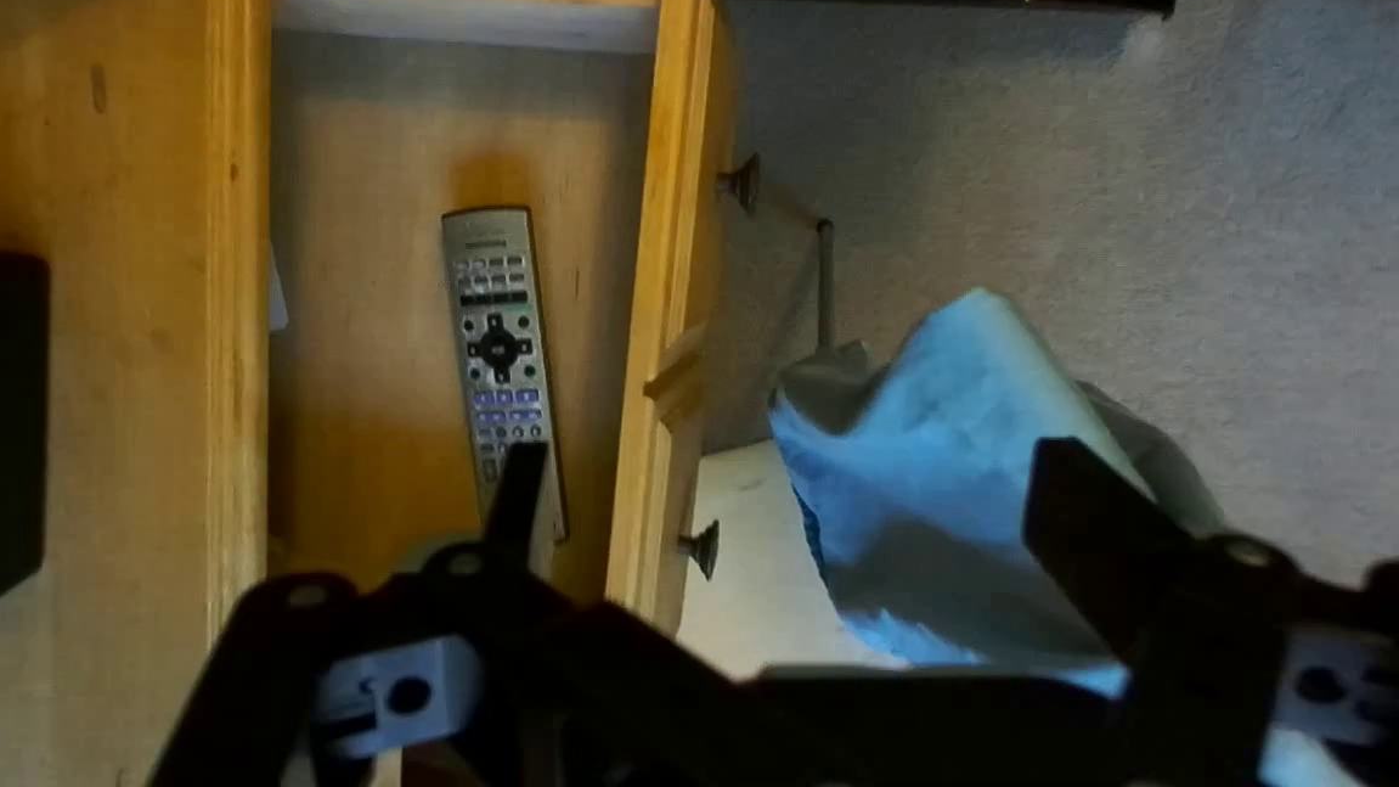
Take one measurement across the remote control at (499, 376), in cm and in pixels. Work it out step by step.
Physical span ≈ 5.1 cm
Opposite edges: (461, 381), (547, 371)
Span in pixels = √((547 − 461)² + (381 − 371)²) = 87 px
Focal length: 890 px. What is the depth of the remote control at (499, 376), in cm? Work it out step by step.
Depth = focal length × physical span ÷ span in pixels = 890 × 5.1 ÷ 87 = 52.2 cm
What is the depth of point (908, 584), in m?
0.461
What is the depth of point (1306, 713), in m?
0.114
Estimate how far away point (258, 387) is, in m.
0.397
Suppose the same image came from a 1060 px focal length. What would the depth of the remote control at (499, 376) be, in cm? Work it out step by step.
Depth = focal length × physical span ÷ span in pixels = 1060 × 5.1 ÷ 87 = 62.1 cm
